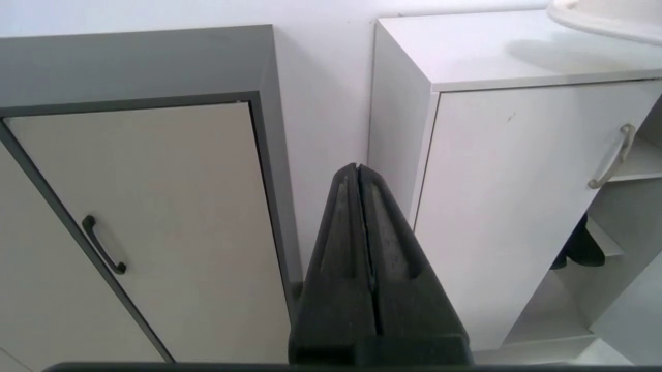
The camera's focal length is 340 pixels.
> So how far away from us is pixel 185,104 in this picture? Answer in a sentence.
Seen from the camera, pixel 185,104 lies at a depth of 12.9 inches.
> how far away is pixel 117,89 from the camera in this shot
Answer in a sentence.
The estimated depth of pixel 117,89 from the camera is 13.3 inches.
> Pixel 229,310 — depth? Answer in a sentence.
Pixel 229,310 sits 22.1 inches from the camera.
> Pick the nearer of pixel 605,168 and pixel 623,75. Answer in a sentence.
Between pixel 605,168 and pixel 623,75, the one that comes first in depth is pixel 623,75.
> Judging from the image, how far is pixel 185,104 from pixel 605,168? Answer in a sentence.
The segment joining pixel 185,104 and pixel 605,168 has a length of 19.8 inches.
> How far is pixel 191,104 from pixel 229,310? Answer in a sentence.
Between pixel 191,104 and pixel 229,310, the distance is 14.6 inches.
